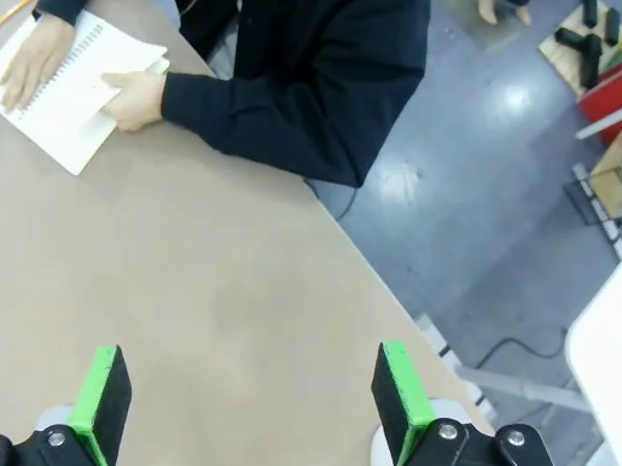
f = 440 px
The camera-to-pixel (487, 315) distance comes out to 1545 millimeters.
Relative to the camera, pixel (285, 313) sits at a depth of 557 millimeters.
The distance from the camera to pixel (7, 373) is 493 millimeters.
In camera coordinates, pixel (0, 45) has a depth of 553 millimeters.
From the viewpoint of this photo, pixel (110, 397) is 114 millimeters away.
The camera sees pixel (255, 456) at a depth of 525 millimeters.
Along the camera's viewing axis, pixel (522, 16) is 1721 millimeters out.
